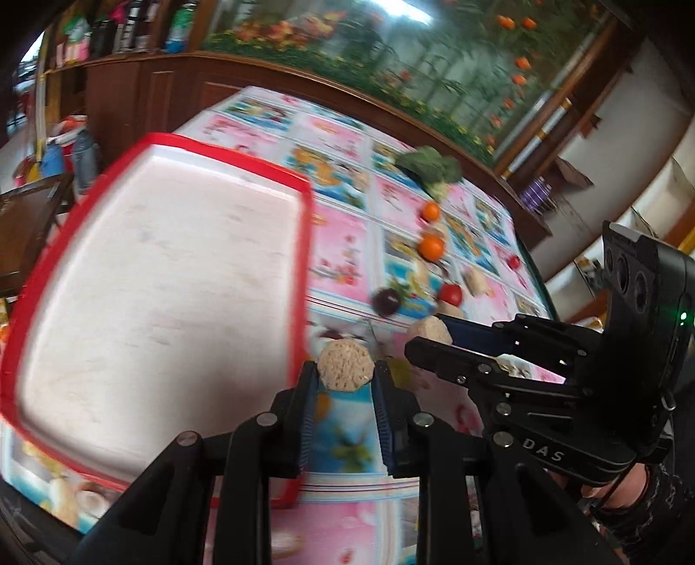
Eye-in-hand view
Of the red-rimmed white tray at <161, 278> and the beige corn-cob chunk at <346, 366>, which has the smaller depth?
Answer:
beige corn-cob chunk
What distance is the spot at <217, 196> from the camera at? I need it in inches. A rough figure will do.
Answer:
9
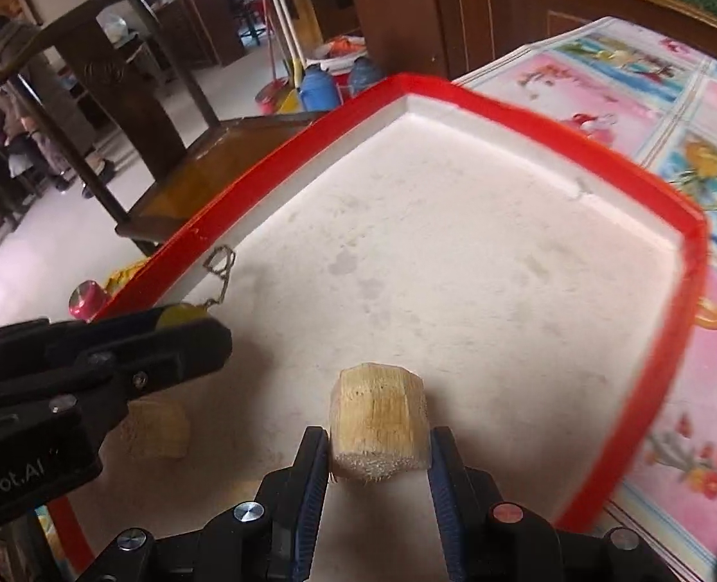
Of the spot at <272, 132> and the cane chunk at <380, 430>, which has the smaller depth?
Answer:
cane chunk at <380, 430>
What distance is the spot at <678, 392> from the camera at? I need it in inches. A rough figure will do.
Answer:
5
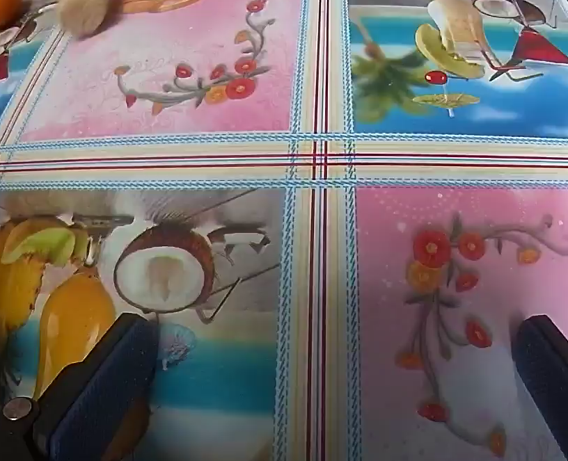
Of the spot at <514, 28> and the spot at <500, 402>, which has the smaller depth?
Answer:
spot at <500, 402>
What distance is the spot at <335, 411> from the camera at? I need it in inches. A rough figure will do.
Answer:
4
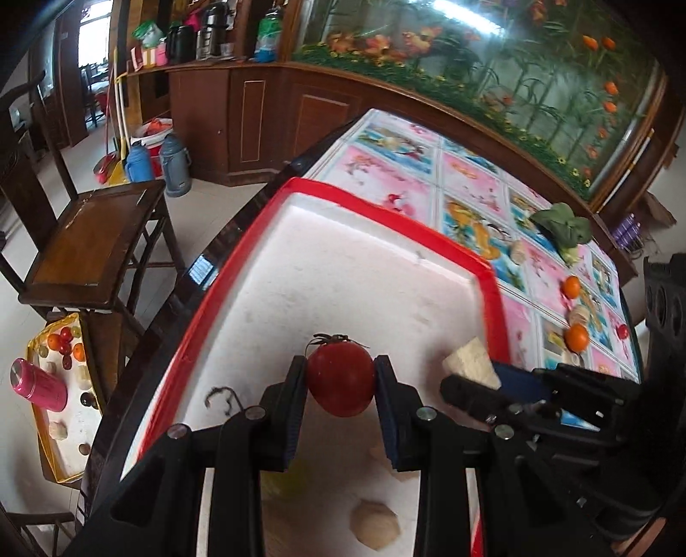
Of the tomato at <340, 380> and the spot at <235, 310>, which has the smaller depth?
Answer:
tomato at <340, 380>
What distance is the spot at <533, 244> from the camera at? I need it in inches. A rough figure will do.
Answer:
13
